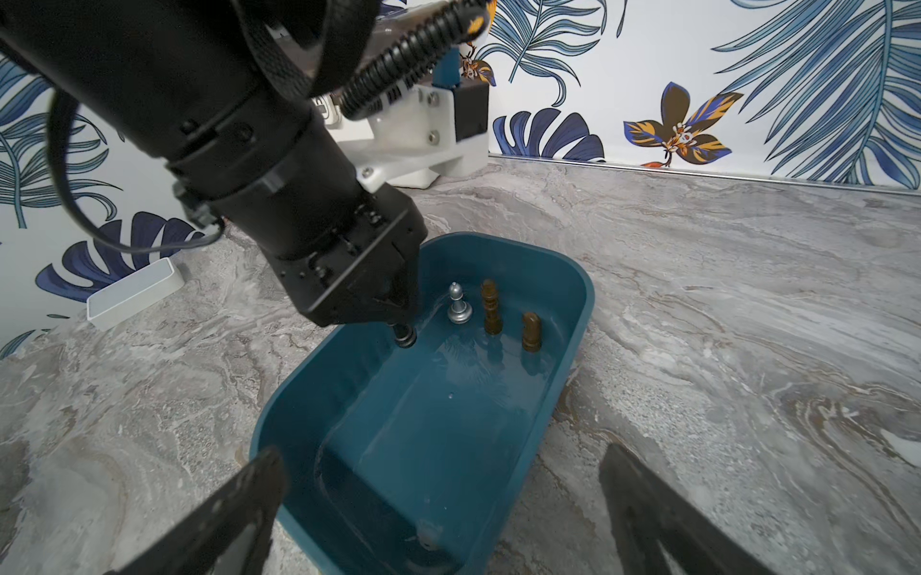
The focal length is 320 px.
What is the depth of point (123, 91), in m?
0.092
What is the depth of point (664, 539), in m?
0.072
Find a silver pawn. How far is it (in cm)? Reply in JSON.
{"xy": [462, 310], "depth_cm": 31.6}
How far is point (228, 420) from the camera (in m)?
0.286
